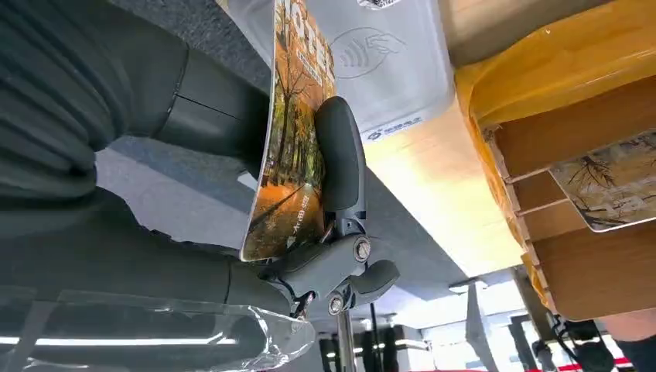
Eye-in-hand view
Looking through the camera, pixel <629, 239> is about 23.9 centimeters away.
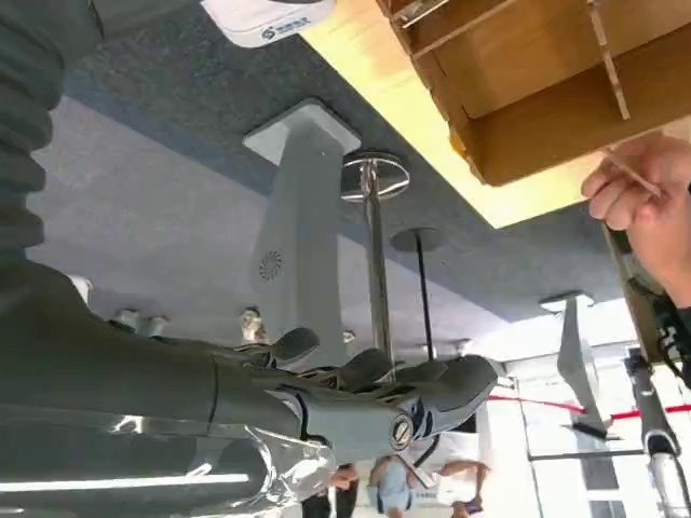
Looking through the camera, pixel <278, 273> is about 136.1 centimeters away.
